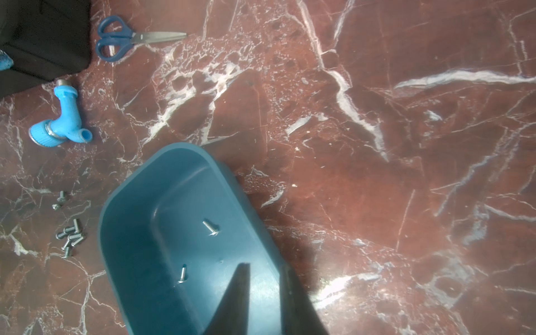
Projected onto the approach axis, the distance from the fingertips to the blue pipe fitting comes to 22.1 cm.
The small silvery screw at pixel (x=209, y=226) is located 16.3 cm from the end effector's fingertips.
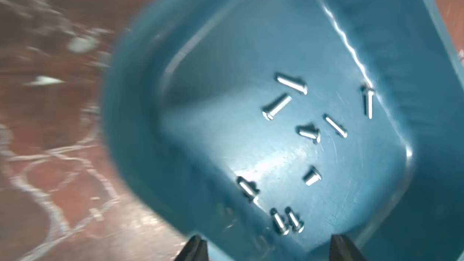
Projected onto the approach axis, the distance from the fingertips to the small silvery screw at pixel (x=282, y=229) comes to 7.1 cm.
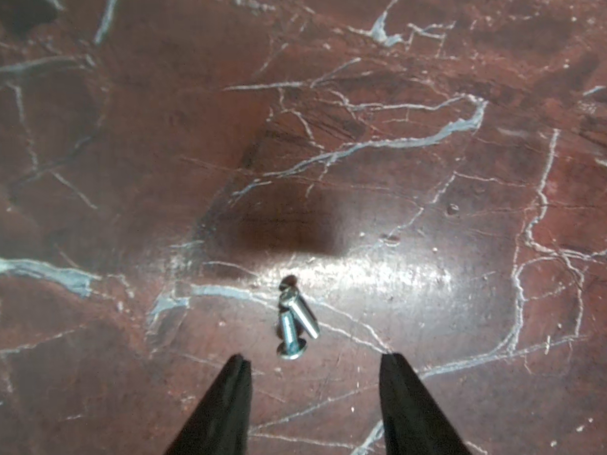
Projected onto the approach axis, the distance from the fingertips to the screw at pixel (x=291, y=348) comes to 2.5 cm.
